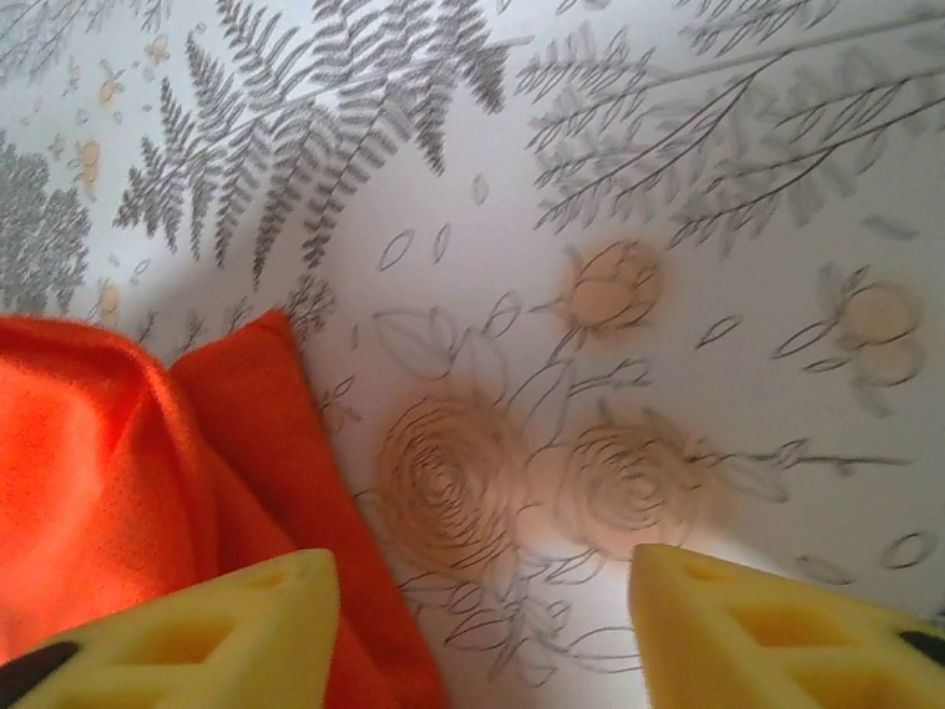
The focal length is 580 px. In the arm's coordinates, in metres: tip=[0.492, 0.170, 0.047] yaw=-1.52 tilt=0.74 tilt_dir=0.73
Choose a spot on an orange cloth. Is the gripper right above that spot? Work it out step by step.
Orange cloth: at (163, 495)
Where the gripper would land: (554, 539)
Error right in the picture ≈ -0.074 m
Error up in the picture ≈ 0.010 m
Picture right, in the arm's axes = (cos(yaw), sin(yaw)) = (cos(-1.52), sin(-1.52)) = (0.051, -0.999)
Picture up, in the arm's axes = (-sin(yaw), cos(yaw)) = (0.999, 0.051)
Move = error right × picture right + error up × picture up = -0.074 × (0.051, -0.999) + 0.010 × (0.999, 0.051) = (0.006, 0.074) m
Goal = tip + move = (0.492, 0.170) + (0.006, 0.074) = (0.498, 0.244) m
Distance to move = √(0.006² + 0.074²) = 0.074 m
Lined up (within 0.02 m)? 0.074 ≥ 0.02, so no
